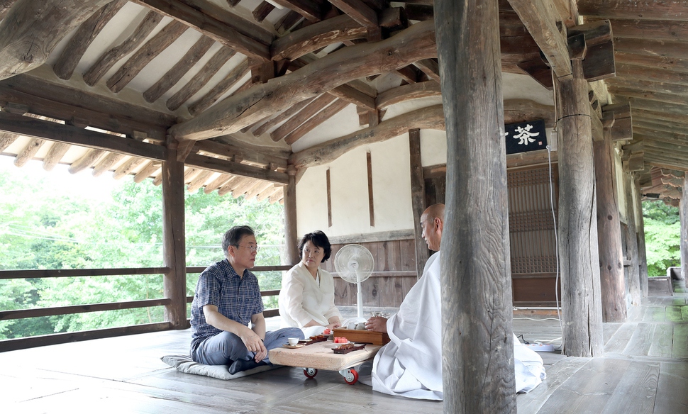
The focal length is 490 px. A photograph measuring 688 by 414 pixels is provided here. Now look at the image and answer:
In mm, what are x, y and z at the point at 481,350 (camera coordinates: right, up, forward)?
(550, -573, 1938)

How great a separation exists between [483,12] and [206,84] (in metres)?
5.24

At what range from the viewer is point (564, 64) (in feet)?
12.3

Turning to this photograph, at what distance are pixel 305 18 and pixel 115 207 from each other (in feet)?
46.8

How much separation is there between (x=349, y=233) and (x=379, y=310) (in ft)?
4.87

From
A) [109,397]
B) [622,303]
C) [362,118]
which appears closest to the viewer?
[109,397]

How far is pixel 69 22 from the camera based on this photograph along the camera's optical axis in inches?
111

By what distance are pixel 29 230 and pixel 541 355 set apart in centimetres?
1796

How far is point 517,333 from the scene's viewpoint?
5.09 meters

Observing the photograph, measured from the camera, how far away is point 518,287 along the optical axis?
6.84 metres

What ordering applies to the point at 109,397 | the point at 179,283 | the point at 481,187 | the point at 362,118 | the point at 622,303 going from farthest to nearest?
the point at 362,118 → the point at 179,283 → the point at 622,303 → the point at 109,397 → the point at 481,187

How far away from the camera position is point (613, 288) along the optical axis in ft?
18.2

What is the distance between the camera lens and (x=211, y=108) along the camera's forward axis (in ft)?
20.4

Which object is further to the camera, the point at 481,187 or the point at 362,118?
the point at 362,118

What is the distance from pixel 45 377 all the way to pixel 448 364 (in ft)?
10.2

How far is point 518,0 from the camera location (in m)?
2.92

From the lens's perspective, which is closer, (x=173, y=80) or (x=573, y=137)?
(x=573, y=137)

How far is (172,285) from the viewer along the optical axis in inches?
260

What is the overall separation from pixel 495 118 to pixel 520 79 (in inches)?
197

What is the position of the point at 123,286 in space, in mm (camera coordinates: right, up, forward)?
(-7459, -2678, 16469)

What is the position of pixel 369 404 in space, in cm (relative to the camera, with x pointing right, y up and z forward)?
(13, -106, 260)

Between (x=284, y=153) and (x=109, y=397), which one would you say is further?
(x=284, y=153)

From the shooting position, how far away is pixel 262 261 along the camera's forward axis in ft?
58.3
